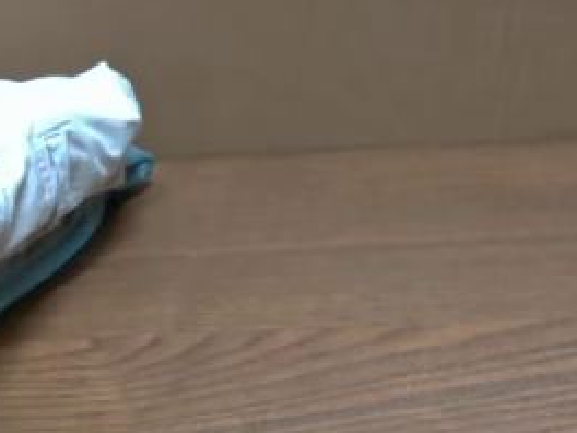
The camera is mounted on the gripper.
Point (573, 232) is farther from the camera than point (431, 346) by 11cm.
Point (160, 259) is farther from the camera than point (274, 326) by 6cm.
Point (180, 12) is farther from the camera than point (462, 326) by 15cm.
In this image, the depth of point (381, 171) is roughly 59cm.
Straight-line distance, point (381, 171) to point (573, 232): 15cm.
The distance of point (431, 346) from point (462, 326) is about 3cm.
